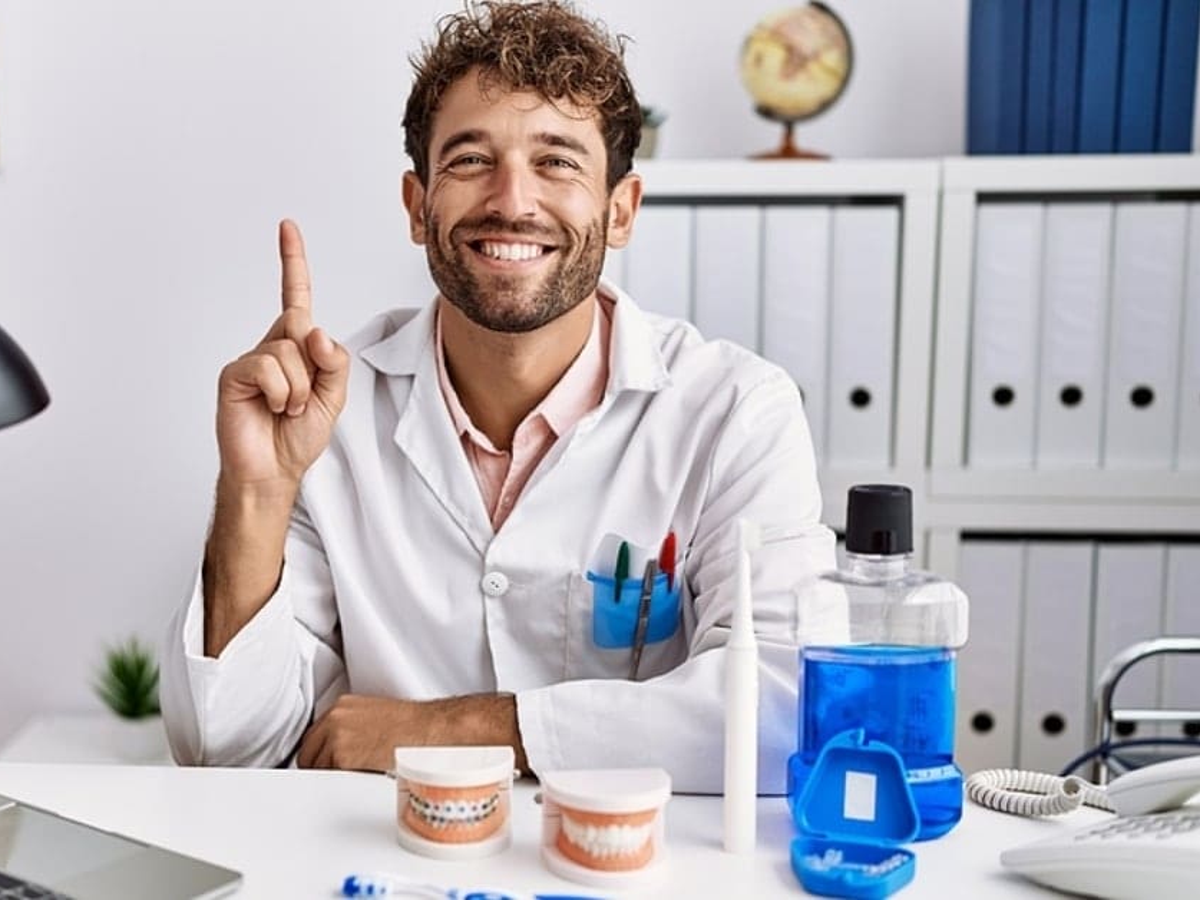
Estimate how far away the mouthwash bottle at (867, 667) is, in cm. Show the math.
Opposite edges: (854, 486), (938, 838)
True size across the view ~ 25.4 cm
Size in the image = sqrt((938 - 854)**2 + (838 - 486)**2) = 362 px
Focal length ~ 1480 px
Depth = focal length * true size / size in the image = 1480 * 25.4 / 362 = 103.8 cm
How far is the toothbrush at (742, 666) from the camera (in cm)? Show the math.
Opposite edges: (742, 521), (740, 853)
True size across the view ~ 22.3 cm
Size in the image = sqrt((742 - 740)**2 + (853 - 521)**2) = 332 px
Depth = focal length * true size / size in the image = 1480 * 22.3 / 332 = 99.4 cm
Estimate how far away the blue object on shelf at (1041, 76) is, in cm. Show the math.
Opposite edges: (1044, 0), (1036, 153)
True size across the view ~ 20.6 cm
Size in the image = sqrt((1044 - 1036)**2 + (153 - 0)**2) = 153 px
Depth = focal length * true size / size in the image = 1480 * 20.6 / 153 = 199.3 cm
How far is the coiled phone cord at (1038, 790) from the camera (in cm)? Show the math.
Opposite edges: (966, 787), (1109, 802)
True size across the view ~ 10.5 cm
Size in the image = sqrt((1109 - 966)**2 + (802 - 787)**2) = 144 px
Depth = focal length * true size / size in the image = 1480 * 10.5 / 144 = 107.9 cm
